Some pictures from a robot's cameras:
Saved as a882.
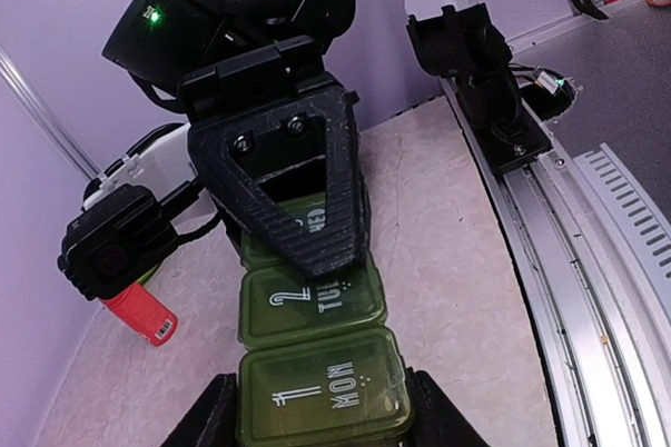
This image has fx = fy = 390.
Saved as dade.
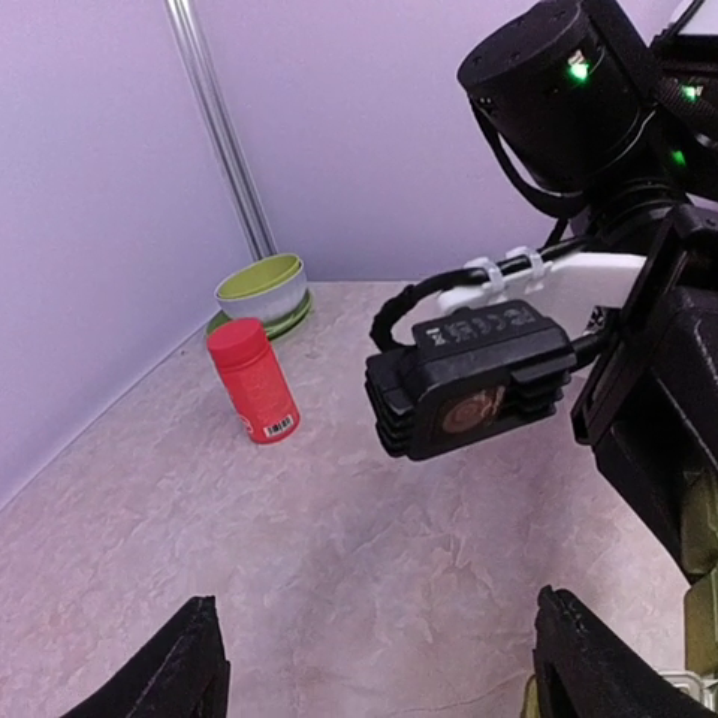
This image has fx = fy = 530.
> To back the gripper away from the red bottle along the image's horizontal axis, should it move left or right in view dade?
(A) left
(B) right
B
